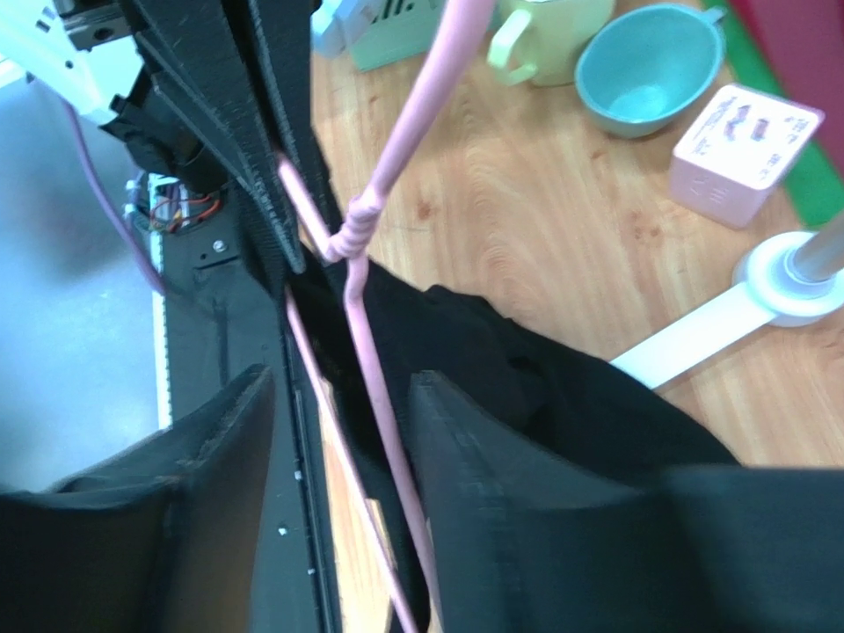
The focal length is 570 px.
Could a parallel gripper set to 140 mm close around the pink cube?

yes

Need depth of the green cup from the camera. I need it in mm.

That's 427 mm.

